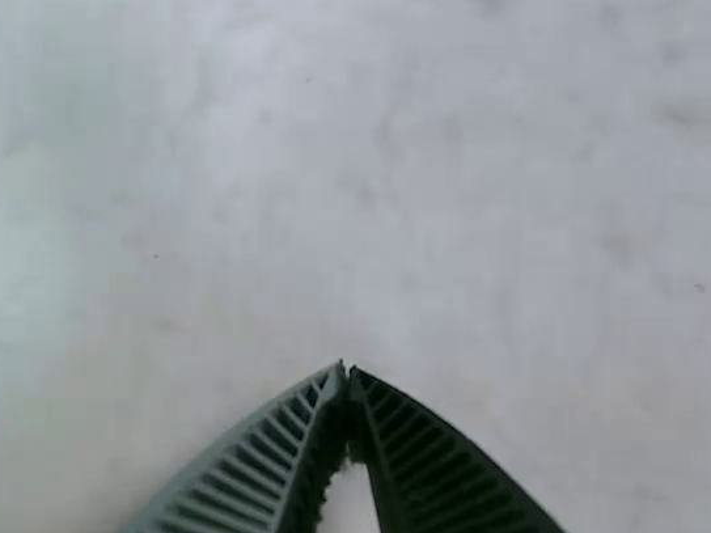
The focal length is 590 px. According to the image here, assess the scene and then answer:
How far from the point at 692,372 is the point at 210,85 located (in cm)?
13.4

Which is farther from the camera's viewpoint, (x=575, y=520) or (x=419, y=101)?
(x=419, y=101)

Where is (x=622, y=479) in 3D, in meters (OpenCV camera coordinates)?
(0.057, 0.045, 0.123)

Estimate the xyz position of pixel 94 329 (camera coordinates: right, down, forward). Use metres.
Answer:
(-0.063, 0.015, 0.147)

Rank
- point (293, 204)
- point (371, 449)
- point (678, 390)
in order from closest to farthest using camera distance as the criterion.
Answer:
point (371, 449), point (678, 390), point (293, 204)

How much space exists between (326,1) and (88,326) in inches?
4.01

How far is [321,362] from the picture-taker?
0.138 metres

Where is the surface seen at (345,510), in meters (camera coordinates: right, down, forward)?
(-0.002, 0.053, 0.129)

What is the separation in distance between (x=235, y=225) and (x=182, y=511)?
0.076 m

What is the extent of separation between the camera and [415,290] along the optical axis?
138mm

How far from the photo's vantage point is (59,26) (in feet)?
0.544

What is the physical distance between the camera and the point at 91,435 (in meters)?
0.142

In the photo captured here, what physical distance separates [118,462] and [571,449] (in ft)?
0.338

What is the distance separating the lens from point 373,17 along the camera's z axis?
0.153 metres

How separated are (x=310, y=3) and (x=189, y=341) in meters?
0.092

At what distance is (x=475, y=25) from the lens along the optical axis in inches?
5.85

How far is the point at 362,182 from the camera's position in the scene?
0.145 metres

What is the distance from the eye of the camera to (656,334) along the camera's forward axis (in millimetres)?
128

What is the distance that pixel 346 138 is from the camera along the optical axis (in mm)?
148

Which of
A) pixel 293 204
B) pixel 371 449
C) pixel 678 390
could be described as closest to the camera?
pixel 371 449

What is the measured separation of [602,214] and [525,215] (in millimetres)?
17

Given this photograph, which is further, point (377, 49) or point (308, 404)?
point (377, 49)

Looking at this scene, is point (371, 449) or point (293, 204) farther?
point (293, 204)
